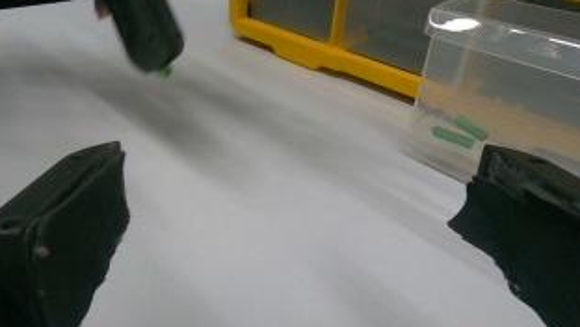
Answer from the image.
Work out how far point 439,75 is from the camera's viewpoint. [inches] 9.2
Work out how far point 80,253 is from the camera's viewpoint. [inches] 2.8
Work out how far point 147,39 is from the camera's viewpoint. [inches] 7.7
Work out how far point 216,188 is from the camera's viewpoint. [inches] 9.5
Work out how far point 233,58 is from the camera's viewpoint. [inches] 16.1
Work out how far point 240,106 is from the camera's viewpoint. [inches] 12.8
